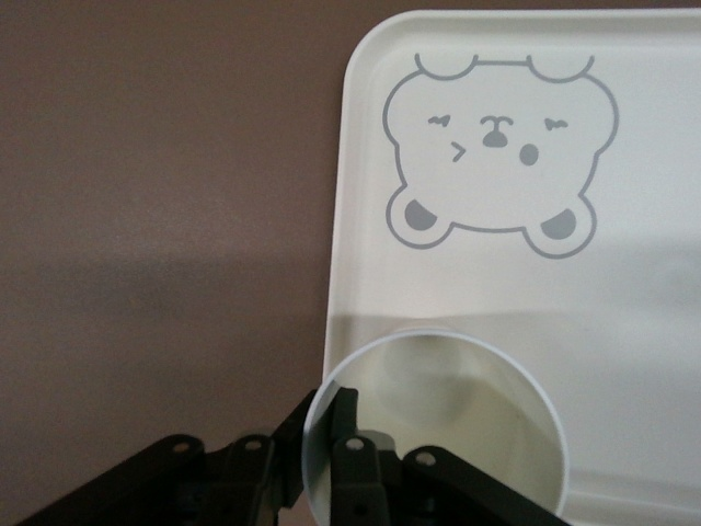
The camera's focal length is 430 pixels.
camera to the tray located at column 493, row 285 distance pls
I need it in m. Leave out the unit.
0.195
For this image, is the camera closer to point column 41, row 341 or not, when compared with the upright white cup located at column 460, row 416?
No.
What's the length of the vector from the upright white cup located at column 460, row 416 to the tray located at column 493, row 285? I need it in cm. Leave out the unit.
6.3
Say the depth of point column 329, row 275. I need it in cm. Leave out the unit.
21.0
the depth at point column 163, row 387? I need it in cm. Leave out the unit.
22.6
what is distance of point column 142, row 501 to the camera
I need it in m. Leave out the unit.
0.096
